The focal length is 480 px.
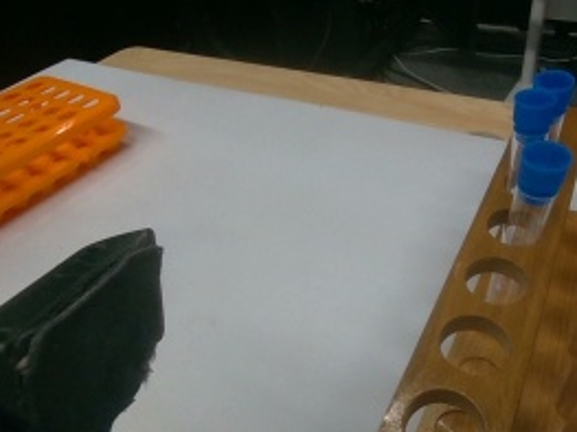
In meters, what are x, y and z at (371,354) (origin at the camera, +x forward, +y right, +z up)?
(0.249, 0.045, -0.073)

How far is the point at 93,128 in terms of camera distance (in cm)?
44.3

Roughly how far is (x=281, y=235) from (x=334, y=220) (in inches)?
1.50

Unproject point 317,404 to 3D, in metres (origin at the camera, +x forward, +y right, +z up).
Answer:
(0.233, 0.015, -0.093)

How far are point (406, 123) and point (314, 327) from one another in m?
0.224

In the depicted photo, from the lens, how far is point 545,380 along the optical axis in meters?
0.203

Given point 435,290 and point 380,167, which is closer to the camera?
point 435,290

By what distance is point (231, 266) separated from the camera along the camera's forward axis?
0.318 meters

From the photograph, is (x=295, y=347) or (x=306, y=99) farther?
(x=306, y=99)

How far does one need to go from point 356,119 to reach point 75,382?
0.391 meters

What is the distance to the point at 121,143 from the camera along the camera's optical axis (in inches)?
18.45

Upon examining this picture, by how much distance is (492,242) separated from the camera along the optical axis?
0.179 metres

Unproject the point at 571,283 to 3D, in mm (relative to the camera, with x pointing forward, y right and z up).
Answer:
(238, 151, -36)

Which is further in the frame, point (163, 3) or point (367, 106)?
point (163, 3)

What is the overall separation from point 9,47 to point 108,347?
1.244 m

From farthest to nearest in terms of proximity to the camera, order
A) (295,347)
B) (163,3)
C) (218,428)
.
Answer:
(163,3), (295,347), (218,428)

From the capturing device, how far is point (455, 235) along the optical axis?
301 millimetres

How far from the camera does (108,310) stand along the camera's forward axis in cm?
7.4

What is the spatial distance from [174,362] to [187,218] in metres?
0.125

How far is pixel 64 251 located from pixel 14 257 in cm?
3.7

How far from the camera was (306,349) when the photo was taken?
0.258 metres

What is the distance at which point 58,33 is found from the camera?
122.3cm

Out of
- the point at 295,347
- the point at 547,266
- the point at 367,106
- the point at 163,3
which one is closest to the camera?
the point at 547,266
